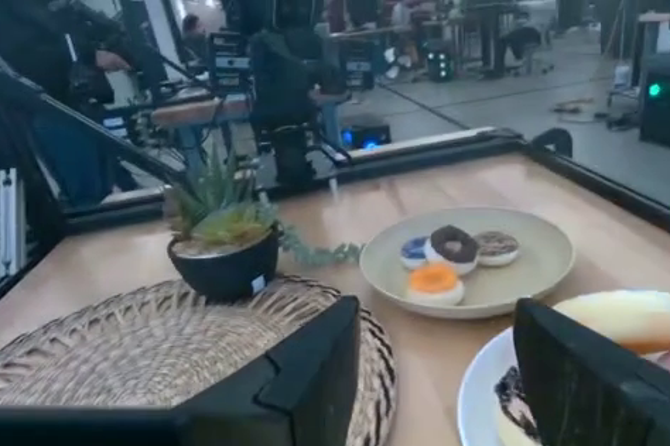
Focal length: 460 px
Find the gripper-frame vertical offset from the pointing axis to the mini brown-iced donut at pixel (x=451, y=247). 0.092 m down
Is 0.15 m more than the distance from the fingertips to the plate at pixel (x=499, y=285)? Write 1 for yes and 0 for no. 0
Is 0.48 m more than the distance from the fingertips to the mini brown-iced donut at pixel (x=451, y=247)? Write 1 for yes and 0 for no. 1
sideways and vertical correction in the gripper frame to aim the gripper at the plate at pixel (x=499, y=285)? 0.081 m right and 0.117 m down
